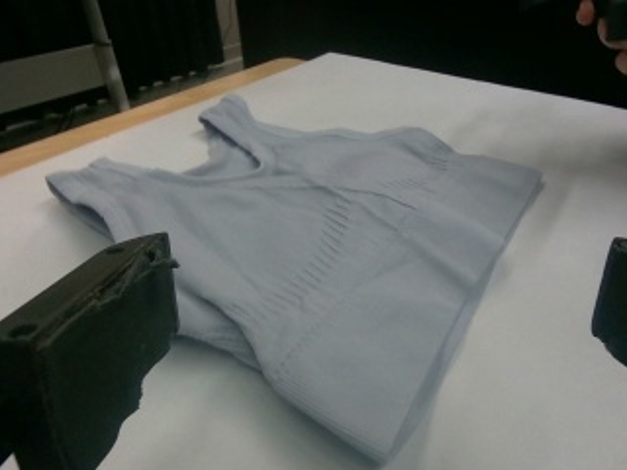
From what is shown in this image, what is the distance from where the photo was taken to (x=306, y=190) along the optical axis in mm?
289

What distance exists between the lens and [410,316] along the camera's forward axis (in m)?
0.23

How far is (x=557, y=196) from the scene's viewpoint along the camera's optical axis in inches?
13.52

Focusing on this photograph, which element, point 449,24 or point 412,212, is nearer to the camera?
point 412,212

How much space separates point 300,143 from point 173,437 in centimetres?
28.3

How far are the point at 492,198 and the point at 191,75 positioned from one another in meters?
2.38

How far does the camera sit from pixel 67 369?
61 millimetres

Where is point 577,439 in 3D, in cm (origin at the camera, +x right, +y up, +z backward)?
(11.9, -9.3, -18.3)

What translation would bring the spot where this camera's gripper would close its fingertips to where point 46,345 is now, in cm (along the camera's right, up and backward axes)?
(-5.3, -0.7, 5.5)

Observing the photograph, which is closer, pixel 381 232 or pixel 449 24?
pixel 381 232

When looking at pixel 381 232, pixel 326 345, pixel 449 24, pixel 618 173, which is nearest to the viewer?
pixel 326 345

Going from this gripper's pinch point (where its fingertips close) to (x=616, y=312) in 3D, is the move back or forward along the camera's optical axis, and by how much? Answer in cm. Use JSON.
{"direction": "back", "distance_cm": 3.7}

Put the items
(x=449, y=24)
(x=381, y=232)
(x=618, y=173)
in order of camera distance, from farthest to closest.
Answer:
1. (x=449, y=24)
2. (x=618, y=173)
3. (x=381, y=232)

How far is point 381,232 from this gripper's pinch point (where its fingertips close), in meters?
0.16

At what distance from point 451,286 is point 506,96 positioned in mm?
390

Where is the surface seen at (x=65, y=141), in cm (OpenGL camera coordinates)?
(-27.6, 10.4, -49.5)

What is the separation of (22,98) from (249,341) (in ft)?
5.66

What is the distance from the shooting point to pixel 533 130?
17.71 inches

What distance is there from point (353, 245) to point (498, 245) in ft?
0.32

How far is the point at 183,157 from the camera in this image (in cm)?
41.4

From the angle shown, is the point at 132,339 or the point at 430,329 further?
the point at 430,329

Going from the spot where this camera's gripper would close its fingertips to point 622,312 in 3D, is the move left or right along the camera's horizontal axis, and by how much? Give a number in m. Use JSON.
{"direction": "right", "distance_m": 0.039}

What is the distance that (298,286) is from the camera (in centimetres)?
23.3

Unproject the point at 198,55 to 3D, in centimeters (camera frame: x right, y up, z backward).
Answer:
(-62.6, 98.9, -239.0)

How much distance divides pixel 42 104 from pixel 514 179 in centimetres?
186.1

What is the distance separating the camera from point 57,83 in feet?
5.21

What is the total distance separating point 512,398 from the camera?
201 millimetres
